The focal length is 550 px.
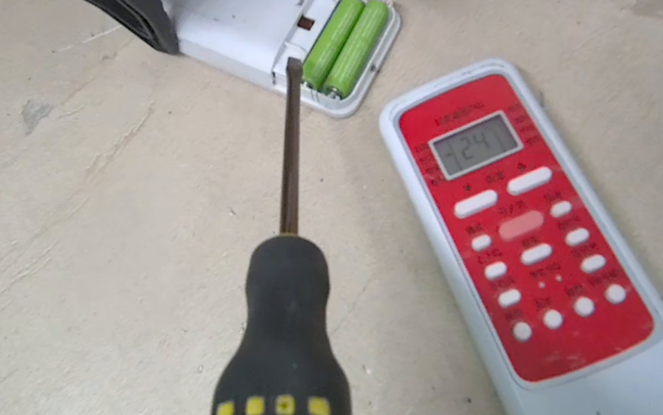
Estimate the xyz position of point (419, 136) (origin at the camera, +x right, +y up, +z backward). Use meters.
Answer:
(0.030, 0.025, -0.202)

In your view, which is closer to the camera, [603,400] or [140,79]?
[603,400]

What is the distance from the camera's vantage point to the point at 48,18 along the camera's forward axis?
0.271 metres

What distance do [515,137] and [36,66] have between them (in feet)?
0.740

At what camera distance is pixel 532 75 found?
8.75 inches

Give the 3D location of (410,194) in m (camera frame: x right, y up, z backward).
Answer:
(0.026, 0.005, -0.199)

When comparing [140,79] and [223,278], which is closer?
[223,278]

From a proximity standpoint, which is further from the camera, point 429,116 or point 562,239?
point 429,116

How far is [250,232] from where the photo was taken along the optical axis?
0.709 ft

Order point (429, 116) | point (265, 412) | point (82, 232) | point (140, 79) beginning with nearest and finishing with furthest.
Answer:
point (265, 412) → point (429, 116) → point (82, 232) → point (140, 79)

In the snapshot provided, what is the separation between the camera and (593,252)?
0.180 m

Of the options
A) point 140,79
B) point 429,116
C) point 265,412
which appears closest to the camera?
point 265,412

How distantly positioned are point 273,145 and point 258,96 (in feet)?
0.079

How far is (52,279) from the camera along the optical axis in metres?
0.221

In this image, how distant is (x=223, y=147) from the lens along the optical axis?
231 mm

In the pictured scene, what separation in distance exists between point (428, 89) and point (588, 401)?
10.7 cm

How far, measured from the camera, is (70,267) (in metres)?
0.222

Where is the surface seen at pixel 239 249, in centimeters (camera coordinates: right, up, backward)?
(-3.7, -1.5, -21.5)

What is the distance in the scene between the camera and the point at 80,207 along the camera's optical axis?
230mm

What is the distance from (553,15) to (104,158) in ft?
0.652

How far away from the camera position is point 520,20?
231 millimetres

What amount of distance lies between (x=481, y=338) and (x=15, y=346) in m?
0.176

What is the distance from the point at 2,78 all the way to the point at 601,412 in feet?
0.932
